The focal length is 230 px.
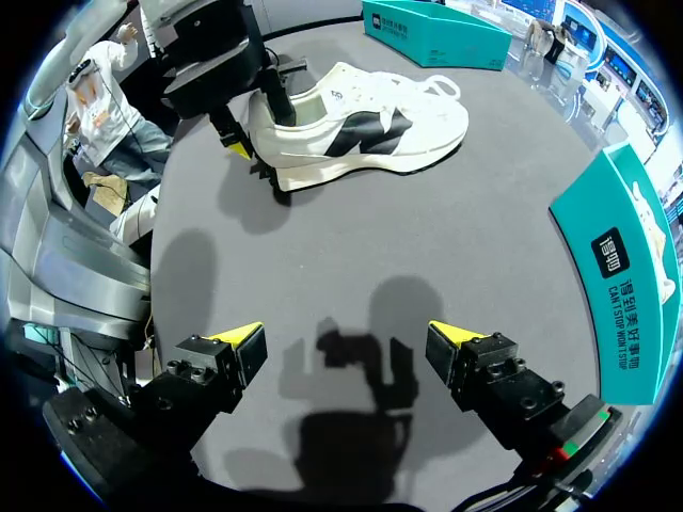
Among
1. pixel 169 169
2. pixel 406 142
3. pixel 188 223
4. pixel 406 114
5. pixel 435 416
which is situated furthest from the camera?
pixel 169 169

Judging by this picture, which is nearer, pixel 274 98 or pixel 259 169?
pixel 274 98

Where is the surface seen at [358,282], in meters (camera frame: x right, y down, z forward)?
(0.012, 0.037, 0.230)

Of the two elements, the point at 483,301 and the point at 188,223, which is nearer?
the point at 483,301

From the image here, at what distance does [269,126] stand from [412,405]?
32.0cm

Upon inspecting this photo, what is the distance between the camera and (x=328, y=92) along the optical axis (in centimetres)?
20.9

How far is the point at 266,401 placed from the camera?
7.43 inches

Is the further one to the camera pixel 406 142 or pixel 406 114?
pixel 406 142

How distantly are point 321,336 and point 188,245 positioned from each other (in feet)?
0.75

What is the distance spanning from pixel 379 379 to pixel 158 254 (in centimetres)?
36.2

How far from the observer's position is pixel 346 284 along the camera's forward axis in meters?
0.23

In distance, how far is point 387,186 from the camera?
0.880ft

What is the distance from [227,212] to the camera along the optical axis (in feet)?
0.92

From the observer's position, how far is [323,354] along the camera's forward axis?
0.20 meters

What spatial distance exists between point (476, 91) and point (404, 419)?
58.1 cm

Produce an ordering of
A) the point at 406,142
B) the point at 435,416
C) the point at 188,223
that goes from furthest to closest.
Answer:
the point at 188,223, the point at 406,142, the point at 435,416

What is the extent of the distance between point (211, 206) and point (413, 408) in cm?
36.1

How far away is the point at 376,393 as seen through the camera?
0.19 metres

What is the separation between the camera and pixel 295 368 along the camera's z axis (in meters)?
0.20

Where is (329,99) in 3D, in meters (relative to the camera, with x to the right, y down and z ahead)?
(-0.019, -0.157, 0.207)

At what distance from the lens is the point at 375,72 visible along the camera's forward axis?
0.39 metres

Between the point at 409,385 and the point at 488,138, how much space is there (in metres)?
0.37

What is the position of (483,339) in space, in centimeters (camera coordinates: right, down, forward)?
(5.8, 4.0, 7.7)
